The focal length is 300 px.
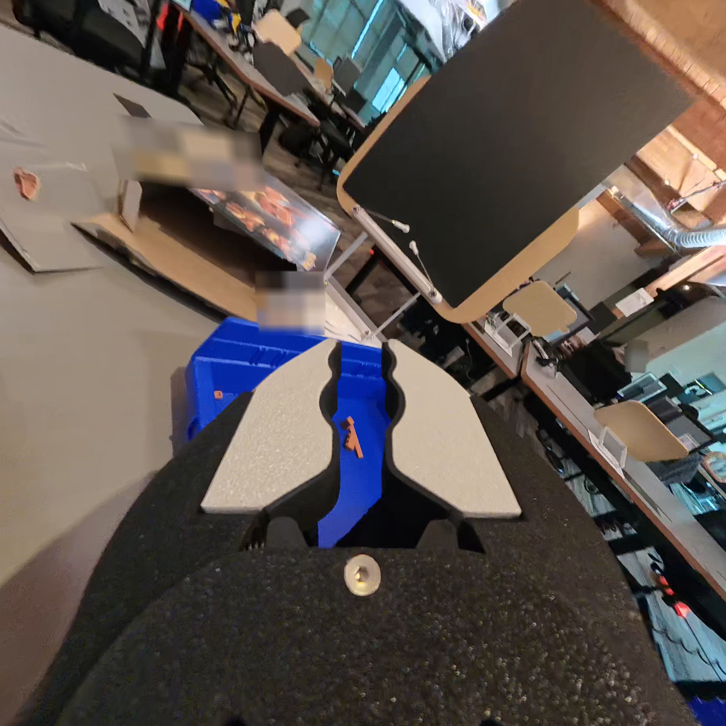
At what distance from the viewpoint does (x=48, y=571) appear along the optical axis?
0.620 feet

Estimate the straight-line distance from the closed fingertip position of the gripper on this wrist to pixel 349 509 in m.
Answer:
0.265

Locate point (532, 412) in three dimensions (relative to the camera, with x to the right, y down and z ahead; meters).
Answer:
(0.901, 0.264, 1.614)

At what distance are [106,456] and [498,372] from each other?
11.311ft

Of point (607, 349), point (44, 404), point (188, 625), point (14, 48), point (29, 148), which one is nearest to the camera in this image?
point (188, 625)

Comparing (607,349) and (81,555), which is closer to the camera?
(81,555)

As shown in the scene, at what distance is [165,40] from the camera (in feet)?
7.253

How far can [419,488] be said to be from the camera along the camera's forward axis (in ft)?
0.222

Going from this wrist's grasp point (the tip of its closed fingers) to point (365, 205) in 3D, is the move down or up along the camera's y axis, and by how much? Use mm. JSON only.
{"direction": "up", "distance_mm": 256}

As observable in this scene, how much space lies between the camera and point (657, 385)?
279.9 centimetres

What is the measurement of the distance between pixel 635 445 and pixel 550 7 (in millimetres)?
1843

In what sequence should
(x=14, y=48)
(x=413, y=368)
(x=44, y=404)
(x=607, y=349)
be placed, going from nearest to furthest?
(x=413, y=368), (x=44, y=404), (x=14, y=48), (x=607, y=349)

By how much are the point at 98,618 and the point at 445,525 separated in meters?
0.059

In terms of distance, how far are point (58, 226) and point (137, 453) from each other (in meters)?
0.268

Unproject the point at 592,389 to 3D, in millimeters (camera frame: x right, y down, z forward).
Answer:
(2102, 244, 2792)

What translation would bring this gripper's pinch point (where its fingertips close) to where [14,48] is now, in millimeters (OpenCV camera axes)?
(-533, -473, 322)

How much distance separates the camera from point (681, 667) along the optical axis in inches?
87.36

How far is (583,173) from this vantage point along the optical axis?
429 millimetres

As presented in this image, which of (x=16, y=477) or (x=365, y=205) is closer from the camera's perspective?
(x=16, y=477)

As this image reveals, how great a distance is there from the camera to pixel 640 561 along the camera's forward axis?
9.361ft

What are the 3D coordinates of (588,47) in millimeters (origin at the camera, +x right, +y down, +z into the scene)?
(322, -451, 435)

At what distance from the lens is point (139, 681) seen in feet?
0.128

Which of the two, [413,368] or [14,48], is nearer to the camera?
[413,368]

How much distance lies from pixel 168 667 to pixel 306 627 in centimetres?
1.8

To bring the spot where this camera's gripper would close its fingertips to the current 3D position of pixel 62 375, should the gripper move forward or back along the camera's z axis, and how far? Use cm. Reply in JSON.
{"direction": "forward", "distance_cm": 11.0}

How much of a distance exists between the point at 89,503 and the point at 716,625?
2.684 m

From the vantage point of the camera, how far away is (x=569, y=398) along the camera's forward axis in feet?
5.877
